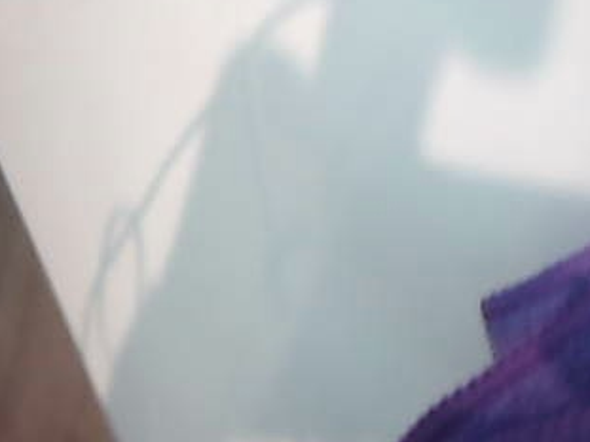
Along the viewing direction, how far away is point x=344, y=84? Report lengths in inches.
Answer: I'd say 9.0 in.
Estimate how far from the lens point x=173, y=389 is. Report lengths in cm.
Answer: It's about 31.5 cm away.
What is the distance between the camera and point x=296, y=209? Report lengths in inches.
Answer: Around 9.8 in.
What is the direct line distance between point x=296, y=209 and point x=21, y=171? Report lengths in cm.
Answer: It's about 26.9 cm.
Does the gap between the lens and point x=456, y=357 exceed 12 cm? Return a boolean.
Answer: true
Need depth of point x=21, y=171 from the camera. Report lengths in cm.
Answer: About 47.1 cm from the camera.
